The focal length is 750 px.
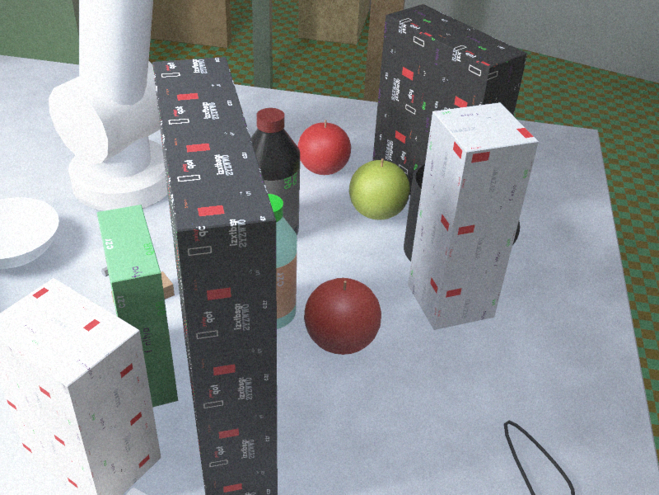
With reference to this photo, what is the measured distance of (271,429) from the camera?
0.542m

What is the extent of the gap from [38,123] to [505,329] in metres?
0.702

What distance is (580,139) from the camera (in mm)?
1085

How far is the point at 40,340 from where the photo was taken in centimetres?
53.5

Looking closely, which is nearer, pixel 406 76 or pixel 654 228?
pixel 406 76

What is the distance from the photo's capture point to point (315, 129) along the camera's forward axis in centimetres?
95.5

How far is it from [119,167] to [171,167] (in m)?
0.465

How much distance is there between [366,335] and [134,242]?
0.233m

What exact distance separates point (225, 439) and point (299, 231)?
393mm

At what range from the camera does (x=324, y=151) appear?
945 mm

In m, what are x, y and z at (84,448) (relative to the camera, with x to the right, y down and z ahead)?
(-0.178, 0.146, 0.548)

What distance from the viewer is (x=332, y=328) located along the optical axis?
70.4 centimetres

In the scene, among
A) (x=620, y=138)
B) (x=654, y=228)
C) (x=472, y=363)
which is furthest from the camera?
(x=620, y=138)

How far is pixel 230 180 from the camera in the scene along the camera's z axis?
17.73 inches

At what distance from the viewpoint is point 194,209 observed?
1.400 ft

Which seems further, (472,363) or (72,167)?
(72,167)

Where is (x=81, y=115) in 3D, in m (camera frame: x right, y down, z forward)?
(-0.275, -0.146, 0.836)

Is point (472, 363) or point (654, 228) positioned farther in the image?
point (654, 228)

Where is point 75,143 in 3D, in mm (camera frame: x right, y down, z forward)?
(-294, -120, 873)

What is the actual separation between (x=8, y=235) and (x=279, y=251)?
354mm

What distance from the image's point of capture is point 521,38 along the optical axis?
9.190 ft

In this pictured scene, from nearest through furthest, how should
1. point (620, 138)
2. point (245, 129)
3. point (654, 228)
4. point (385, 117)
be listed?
1. point (245, 129)
2. point (385, 117)
3. point (654, 228)
4. point (620, 138)

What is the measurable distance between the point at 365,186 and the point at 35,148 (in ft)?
1.505
